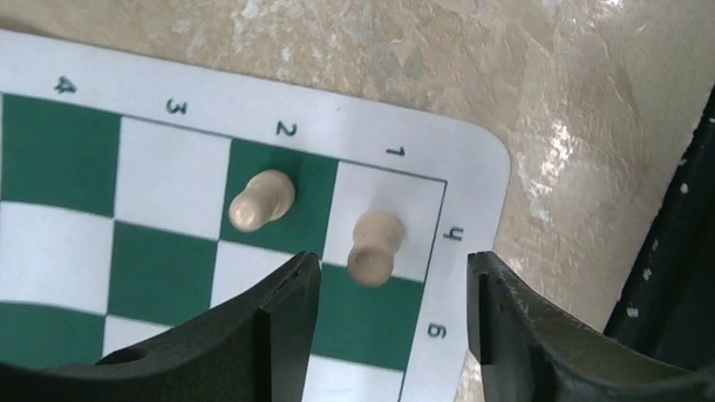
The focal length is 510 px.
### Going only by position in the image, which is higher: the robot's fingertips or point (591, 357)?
The robot's fingertips

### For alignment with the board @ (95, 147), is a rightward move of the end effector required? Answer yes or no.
No

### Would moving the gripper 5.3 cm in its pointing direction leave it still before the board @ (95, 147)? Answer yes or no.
No

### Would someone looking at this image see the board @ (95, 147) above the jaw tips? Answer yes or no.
Yes

